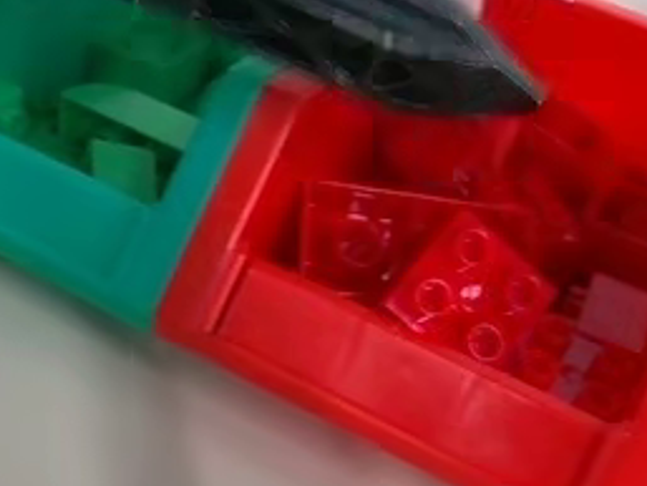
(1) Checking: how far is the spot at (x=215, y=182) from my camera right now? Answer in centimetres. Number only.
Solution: 23.3
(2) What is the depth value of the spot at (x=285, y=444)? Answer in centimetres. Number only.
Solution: 25.4
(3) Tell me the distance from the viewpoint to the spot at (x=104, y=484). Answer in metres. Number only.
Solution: 0.235
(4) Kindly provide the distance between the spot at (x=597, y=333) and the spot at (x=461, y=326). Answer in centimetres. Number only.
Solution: 5.1
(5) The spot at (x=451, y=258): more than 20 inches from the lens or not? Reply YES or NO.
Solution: NO
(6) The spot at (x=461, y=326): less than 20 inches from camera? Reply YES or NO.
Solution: YES
